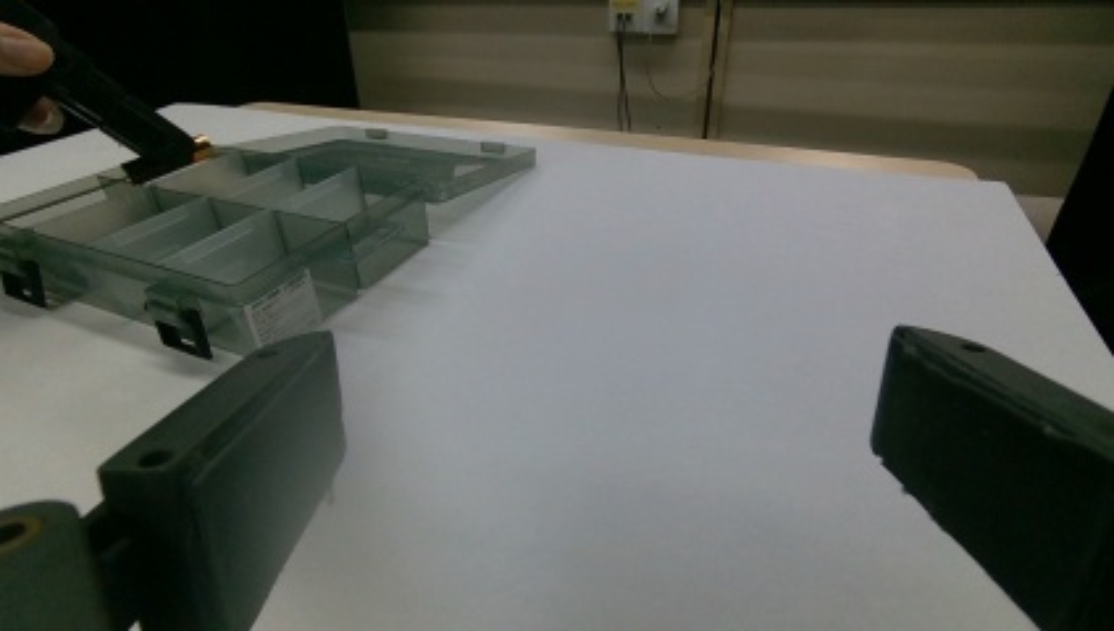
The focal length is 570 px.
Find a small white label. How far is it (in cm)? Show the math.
Location: (285, 314)
Opposite edges: (250, 326), (314, 294)
Span in the image = √((314 − 250)² + (326 − 294)²) = 72 px
True span ≈ 3.1 cm
Depth = focal length × true span ÷ span in the image = 570 × 3.1 ÷ 72 = 24.5 cm
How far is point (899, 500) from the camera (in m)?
0.179
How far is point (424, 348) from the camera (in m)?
0.253
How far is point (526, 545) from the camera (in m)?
0.172
